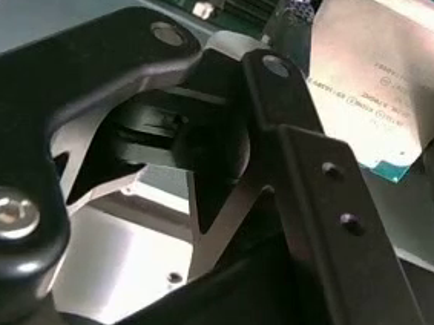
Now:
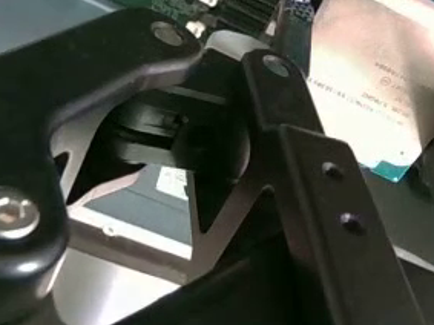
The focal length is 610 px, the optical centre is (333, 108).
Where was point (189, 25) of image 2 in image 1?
[197, 7]
